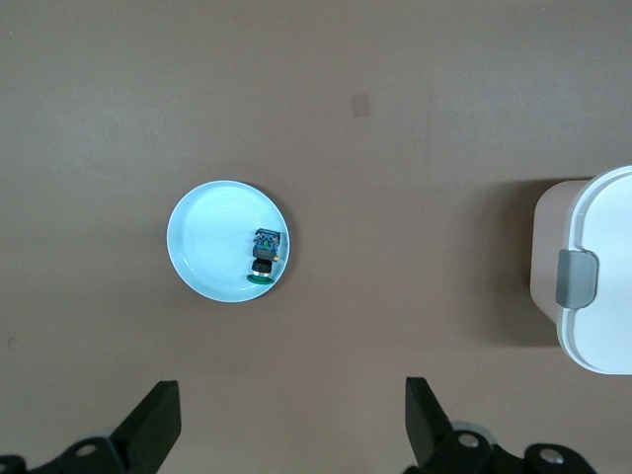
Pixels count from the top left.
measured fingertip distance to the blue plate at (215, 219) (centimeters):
44.8
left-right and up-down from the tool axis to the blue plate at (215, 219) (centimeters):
14.6 left, 5.8 up
